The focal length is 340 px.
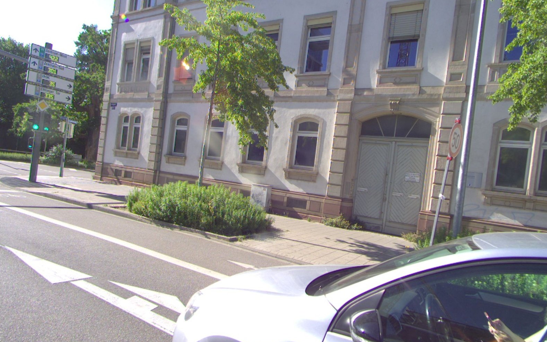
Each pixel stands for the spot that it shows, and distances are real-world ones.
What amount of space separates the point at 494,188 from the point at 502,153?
102 cm

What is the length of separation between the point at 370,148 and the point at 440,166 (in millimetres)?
2593

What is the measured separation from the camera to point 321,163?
42.3 ft

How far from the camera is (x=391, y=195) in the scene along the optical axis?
1173 cm

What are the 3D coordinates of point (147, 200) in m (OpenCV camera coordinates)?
(-3.48, 0.79, 9.61)

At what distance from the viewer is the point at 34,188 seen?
46.8ft

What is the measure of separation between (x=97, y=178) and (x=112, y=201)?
9551mm

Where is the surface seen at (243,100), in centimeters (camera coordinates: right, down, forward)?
(-84, -193, 980)

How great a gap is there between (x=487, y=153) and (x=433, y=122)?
180 centimetres

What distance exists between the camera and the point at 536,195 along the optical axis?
364 inches

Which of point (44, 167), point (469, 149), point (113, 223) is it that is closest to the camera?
point (469, 149)

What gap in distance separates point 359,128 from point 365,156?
1.02 meters

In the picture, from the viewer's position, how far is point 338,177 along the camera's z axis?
12334 mm

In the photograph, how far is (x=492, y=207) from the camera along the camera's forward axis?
31.8 feet

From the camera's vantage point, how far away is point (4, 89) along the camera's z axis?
5688 cm

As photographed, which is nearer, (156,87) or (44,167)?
(156,87)

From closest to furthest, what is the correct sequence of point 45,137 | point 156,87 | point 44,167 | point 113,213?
1. point 113,213
2. point 156,87
3. point 44,167
4. point 45,137

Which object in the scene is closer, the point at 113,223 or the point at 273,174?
the point at 113,223

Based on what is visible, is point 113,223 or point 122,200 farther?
point 122,200

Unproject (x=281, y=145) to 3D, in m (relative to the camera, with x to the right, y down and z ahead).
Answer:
(0.34, -0.99, 13.89)

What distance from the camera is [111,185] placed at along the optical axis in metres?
18.2

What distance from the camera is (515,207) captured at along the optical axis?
9.35 metres

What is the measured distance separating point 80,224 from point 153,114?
432 inches
